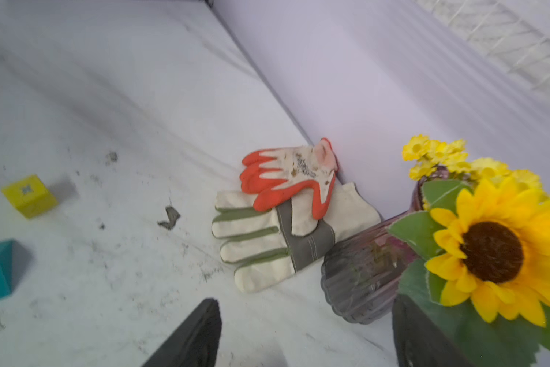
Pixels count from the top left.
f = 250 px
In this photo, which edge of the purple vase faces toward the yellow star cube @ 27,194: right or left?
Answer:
left
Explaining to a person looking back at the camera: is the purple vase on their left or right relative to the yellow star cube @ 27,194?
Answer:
left
